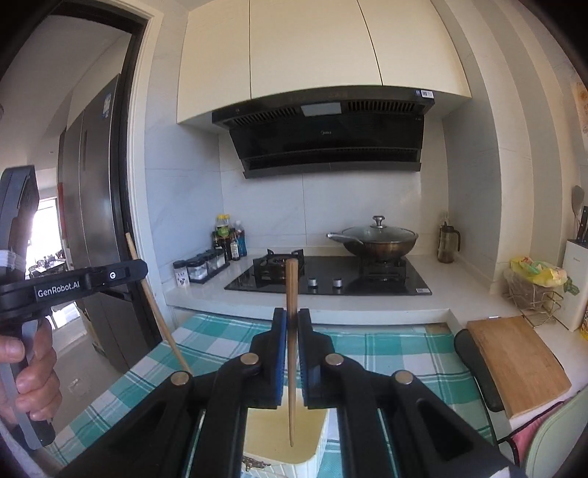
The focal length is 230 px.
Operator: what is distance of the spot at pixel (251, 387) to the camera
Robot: Around 0.068 metres.
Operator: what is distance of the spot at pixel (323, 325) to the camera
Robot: Around 0.655 metres.
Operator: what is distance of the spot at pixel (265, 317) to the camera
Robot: Around 0.702 metres.
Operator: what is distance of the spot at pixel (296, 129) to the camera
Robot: Around 0.884 metres.
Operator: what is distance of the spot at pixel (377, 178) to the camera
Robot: Around 1.034 metres.
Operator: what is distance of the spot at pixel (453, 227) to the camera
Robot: Around 0.905 metres.
